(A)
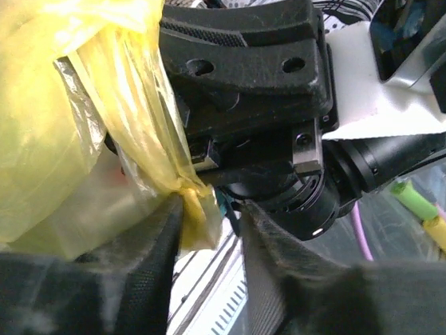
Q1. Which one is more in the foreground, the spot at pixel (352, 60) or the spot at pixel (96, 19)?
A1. The spot at pixel (96, 19)

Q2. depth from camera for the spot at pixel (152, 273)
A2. 85 mm

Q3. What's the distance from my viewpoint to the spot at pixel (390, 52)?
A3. 133 mm

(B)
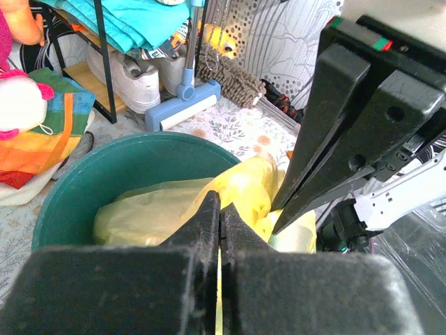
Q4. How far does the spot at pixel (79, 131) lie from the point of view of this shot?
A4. 591 mm

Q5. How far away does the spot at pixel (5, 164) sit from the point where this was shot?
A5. 502 mm

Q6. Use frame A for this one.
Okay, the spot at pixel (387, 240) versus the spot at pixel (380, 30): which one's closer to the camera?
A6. The spot at pixel (380, 30)

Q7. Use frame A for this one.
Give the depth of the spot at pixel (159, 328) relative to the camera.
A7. 99 mm

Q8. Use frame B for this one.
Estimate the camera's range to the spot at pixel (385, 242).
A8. 659 mm

